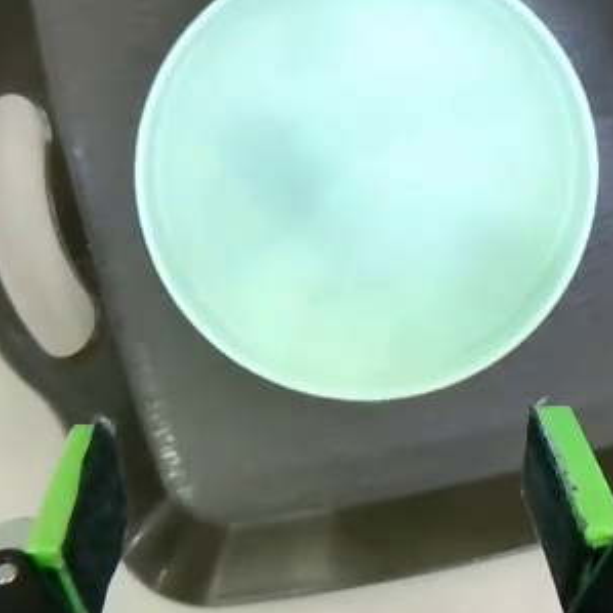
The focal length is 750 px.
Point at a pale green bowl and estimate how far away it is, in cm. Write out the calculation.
Position in the image: (370, 158)
Edge pixels: (161, 276), (573, 69)
Span in the image = √((573 - 161)² + (276 - 69)²) = 461 px
Actual span ≈ 11.5 cm
Depth = focal length · actual span / span in the image = 750 · 11.5 / 461 = 18.7 cm
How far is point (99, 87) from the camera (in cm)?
22.2
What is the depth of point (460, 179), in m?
0.203
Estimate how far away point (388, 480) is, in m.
0.262
